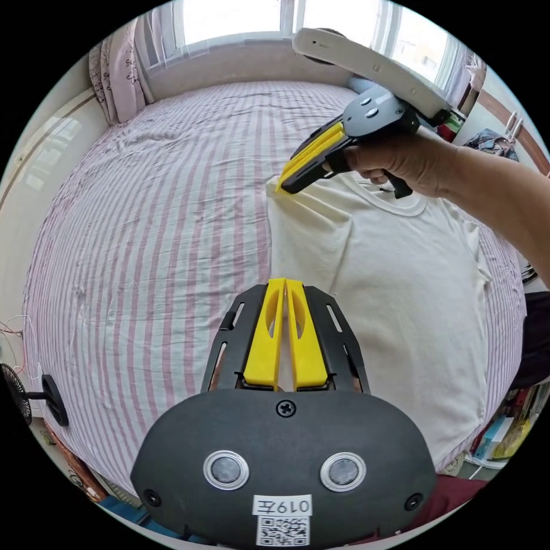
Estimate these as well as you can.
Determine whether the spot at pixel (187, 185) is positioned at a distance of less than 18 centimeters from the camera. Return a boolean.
False

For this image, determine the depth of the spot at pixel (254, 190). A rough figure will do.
Looks like 31 centimeters.

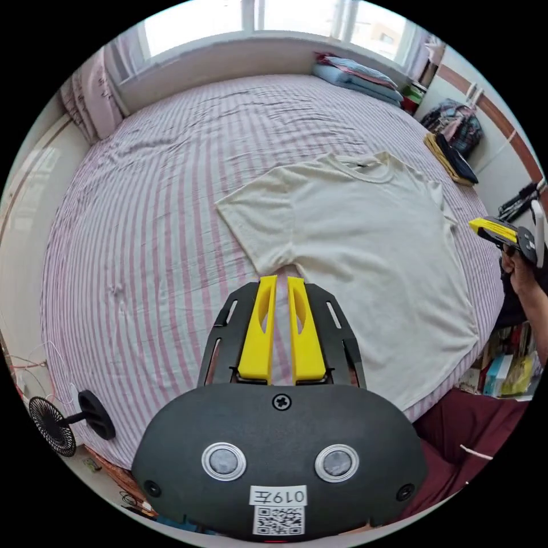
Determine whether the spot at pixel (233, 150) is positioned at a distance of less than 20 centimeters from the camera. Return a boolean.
False

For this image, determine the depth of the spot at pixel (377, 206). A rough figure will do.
Looks like 34 centimeters.

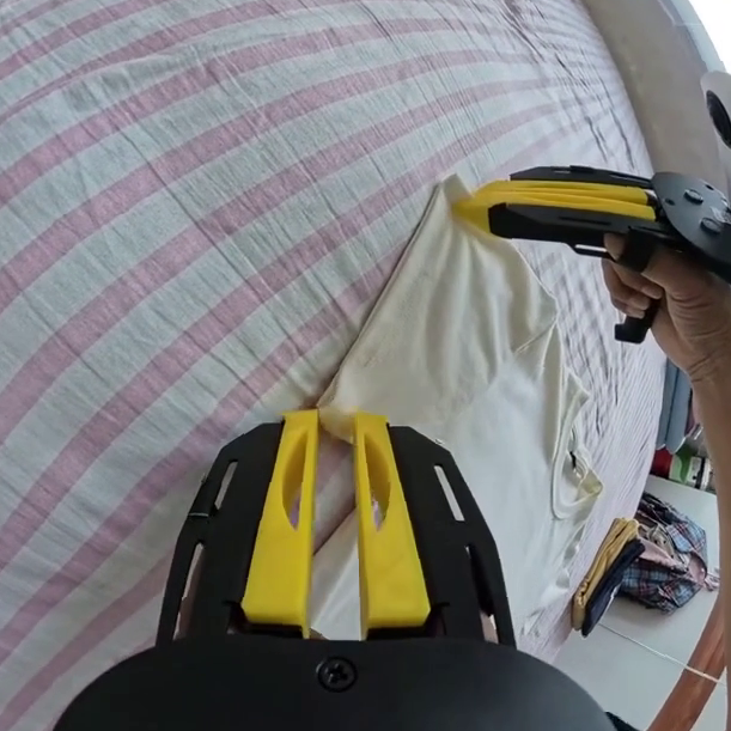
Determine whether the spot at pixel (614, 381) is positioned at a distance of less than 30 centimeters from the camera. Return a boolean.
False

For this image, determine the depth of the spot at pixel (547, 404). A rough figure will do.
Looks like 37 centimeters.

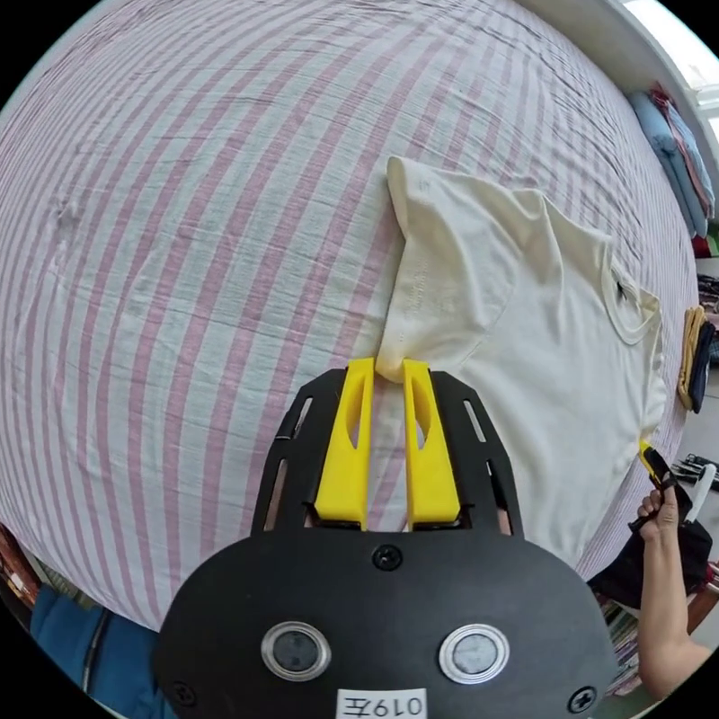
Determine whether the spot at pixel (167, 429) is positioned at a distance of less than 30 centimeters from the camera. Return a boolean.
True

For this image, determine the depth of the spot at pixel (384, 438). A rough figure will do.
Looks like 22 centimeters.

